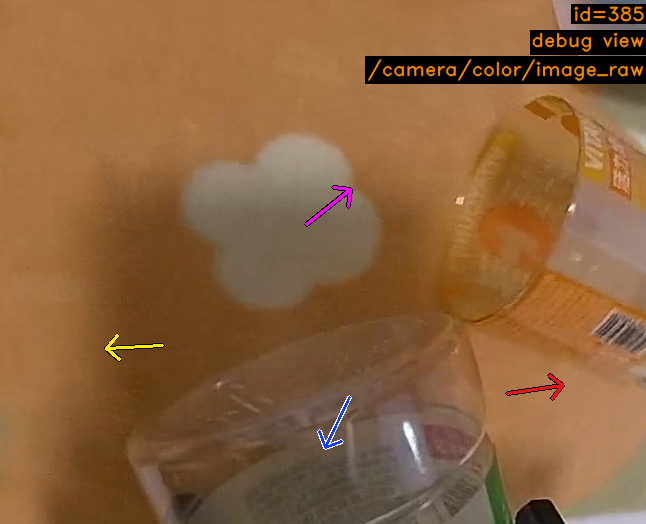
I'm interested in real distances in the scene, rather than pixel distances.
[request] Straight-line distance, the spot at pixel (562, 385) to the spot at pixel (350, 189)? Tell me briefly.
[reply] 0.090 m
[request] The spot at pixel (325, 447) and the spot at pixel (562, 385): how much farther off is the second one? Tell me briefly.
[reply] 0.084 m behind.
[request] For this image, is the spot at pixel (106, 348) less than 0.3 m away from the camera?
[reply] Yep
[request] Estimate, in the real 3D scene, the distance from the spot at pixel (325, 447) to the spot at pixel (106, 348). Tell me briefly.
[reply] Around 0.079 m.
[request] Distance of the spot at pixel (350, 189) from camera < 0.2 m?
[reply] Yep
